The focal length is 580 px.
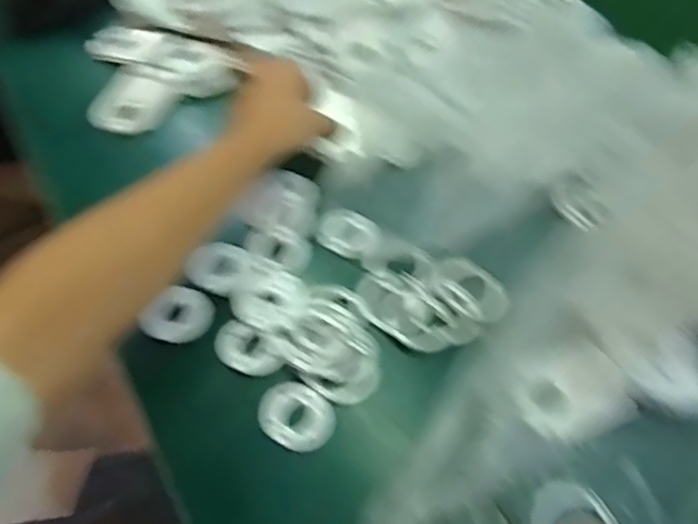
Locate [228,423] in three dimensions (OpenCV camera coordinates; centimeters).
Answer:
(-9.2, 12.3, 44.3)

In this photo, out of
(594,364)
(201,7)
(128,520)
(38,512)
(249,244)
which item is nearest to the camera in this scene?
(594,364)

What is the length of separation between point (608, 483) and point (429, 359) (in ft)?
0.479

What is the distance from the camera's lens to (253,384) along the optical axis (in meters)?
0.444

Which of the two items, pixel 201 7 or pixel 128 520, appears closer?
pixel 201 7

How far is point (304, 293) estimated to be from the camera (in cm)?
46.9

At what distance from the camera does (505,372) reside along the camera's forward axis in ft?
1.358

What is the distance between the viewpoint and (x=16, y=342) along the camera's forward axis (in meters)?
0.310

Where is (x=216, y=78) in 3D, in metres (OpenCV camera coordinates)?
(-0.141, -0.196, 0.620)

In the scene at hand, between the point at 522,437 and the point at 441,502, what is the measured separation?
0.073 metres

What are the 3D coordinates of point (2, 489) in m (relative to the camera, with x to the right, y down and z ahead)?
(-0.547, 0.359, 0.920)

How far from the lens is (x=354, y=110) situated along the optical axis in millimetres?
568

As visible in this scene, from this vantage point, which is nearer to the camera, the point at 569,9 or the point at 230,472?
the point at 230,472

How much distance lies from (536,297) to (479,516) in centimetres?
16.5

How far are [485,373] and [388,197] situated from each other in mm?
183

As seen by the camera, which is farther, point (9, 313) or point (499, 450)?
point (499, 450)

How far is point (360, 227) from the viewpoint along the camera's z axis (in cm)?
50.8

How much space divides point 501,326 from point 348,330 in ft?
0.387

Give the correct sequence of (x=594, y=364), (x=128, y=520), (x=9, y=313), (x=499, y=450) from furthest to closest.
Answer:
(x=128, y=520) > (x=594, y=364) > (x=499, y=450) > (x=9, y=313)

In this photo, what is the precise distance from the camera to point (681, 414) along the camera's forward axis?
1.374 feet

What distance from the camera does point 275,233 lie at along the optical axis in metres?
0.498

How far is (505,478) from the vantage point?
1.241 feet

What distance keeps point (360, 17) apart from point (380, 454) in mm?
453
